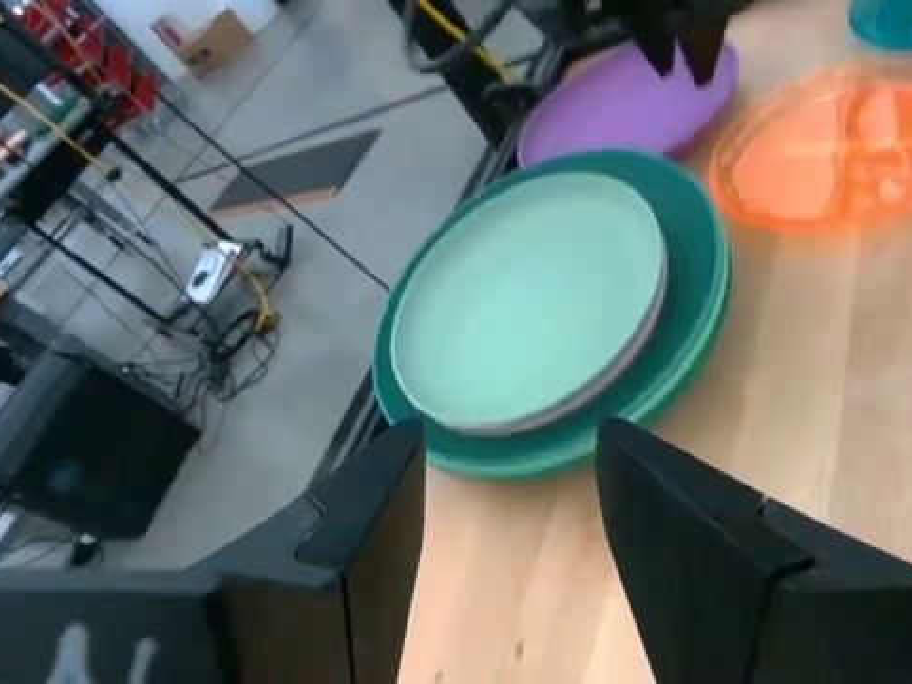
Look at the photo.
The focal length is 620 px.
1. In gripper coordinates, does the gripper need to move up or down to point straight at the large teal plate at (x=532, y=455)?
down
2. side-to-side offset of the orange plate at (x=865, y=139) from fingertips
right: 255 mm
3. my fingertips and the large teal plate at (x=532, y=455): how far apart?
about 241 mm
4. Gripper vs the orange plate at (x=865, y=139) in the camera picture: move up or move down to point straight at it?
up
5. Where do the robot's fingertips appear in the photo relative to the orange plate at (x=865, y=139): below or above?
below
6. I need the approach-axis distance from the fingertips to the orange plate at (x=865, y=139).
about 323 mm
